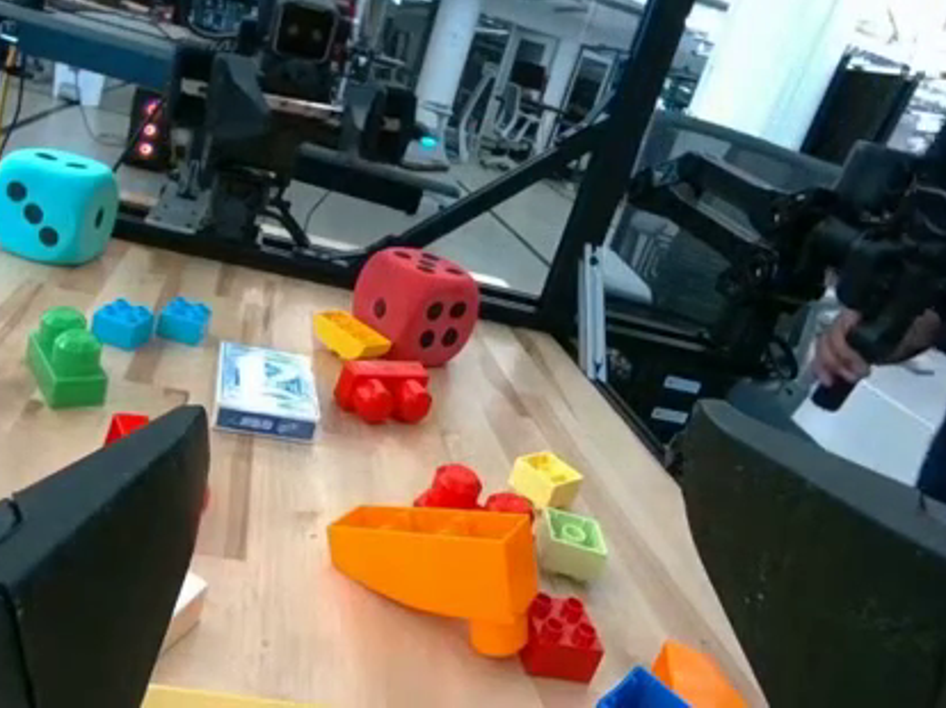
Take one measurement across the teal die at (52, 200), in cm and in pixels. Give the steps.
Real span ≈ 9.4 cm
Edges: (40, 262), (62, 152)
Apparent span = √((62 − 40)² + (262 − 152)²) = 112 px
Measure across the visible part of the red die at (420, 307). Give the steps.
Real span ≈ 10.6 cm
Edges: (356, 293), (476, 320)
Apparent span = √((476 − 356)² + (320 − 293)²) = 123 px
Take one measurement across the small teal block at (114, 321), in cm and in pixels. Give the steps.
Real span ≈ 4.0 cm
Edges: (94, 314), (149, 334)
Apparent span = √((149 − 94)² + (334 − 314)²) = 59 px
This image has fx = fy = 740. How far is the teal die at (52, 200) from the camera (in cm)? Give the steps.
Distance = focal length × real span / apparent span = 740 × 9.4 / 112 = 62.1 cm
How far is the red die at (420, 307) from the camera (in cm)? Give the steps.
Distance = focal length × real span / apparent span = 740 × 10.6 / 123 = 63.8 cm
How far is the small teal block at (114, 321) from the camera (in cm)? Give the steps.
Distance = focal length × real span / apparent span = 740 × 4.0 / 59 = 50.2 cm
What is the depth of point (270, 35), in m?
0.562
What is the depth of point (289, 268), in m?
0.755
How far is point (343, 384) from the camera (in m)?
0.516
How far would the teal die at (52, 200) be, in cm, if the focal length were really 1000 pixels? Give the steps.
Distance = focal length × real span / apparent span = 1000 × 9.4 / 112 = 83.9 cm
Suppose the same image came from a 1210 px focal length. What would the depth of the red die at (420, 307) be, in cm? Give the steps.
Distance = focal length × real span / apparent span = 1210 × 10.6 / 123 = 104.3 cm
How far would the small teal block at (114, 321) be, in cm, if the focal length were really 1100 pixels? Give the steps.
Distance = focal length × real span / apparent span = 1100 × 4.0 / 59 = 74.6 cm
